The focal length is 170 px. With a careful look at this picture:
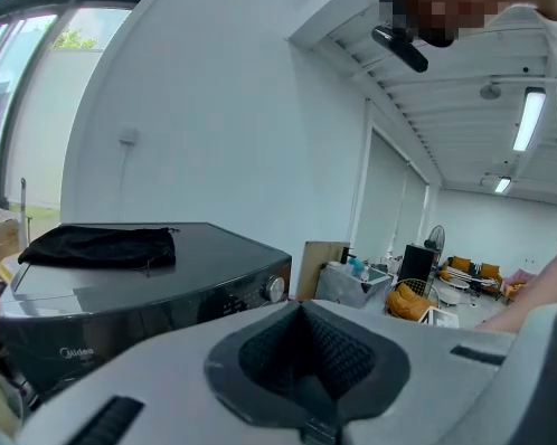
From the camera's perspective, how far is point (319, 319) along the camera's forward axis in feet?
0.296

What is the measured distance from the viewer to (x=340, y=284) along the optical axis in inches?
53.67

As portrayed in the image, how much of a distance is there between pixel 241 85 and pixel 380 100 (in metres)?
1.757

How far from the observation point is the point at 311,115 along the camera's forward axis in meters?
1.289

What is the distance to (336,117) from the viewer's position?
142.8 cm

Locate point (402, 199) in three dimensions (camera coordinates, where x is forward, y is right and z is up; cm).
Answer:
(287.2, 249.9, 46.4)

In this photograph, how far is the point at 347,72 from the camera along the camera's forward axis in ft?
4.244

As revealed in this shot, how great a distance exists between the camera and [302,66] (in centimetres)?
113.9

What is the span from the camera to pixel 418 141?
231.6 centimetres

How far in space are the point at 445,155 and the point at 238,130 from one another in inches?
163.23

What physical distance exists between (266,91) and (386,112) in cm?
170.5

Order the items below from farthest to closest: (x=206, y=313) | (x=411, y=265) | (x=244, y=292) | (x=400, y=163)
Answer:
1. (x=400, y=163)
2. (x=411, y=265)
3. (x=244, y=292)
4. (x=206, y=313)

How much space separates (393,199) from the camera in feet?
8.695

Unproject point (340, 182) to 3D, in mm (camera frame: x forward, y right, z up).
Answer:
(1605, 626, 406)

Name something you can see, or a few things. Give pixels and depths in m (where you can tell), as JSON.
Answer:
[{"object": "machine", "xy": [150, 281], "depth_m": 0.235}, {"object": "black cloth", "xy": [101, 245]}]

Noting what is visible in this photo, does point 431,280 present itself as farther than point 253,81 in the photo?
Yes

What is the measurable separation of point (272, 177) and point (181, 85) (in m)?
0.867

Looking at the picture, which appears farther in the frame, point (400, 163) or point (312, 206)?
point (400, 163)
